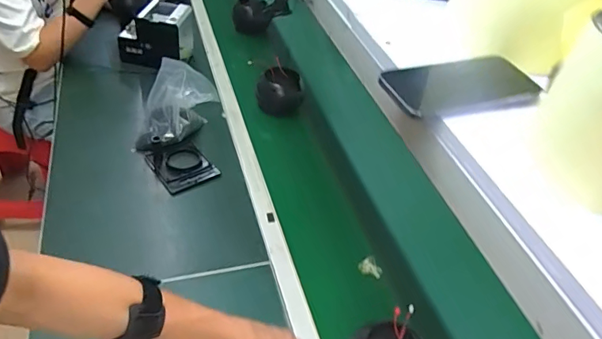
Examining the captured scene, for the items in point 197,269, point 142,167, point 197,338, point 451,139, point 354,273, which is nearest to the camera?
point 451,139

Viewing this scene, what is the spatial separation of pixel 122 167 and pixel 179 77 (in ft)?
0.80

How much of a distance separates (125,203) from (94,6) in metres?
0.62

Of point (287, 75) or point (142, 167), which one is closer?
point (142, 167)

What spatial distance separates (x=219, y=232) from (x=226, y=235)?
0.02 m

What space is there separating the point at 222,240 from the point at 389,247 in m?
0.44

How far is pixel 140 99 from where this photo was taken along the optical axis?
1.23 m

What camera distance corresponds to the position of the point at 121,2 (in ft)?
4.38

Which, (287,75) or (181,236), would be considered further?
(287,75)

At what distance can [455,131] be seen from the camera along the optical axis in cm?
38.6

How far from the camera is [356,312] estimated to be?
1073 millimetres

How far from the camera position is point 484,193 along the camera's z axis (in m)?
0.39

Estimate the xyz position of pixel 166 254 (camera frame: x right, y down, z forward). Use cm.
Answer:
(-24.5, 15.5, 82.9)

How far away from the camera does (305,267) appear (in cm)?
116.5

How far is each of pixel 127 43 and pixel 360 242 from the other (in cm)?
82.5

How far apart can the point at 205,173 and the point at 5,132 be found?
83.5 centimetres

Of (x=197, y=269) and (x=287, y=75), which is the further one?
(x=287, y=75)

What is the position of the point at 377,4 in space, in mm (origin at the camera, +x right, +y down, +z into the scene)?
(97, -209, 575)

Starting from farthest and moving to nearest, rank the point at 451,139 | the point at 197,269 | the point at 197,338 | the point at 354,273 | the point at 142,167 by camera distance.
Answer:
the point at 354,273
the point at 142,167
the point at 197,269
the point at 197,338
the point at 451,139

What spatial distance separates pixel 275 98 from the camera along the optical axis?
120.9 centimetres

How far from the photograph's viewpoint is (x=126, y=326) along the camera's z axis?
0.42m

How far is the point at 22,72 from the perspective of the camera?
4.255 ft

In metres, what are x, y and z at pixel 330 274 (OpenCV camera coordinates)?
(0.075, 0.262, 1.132)
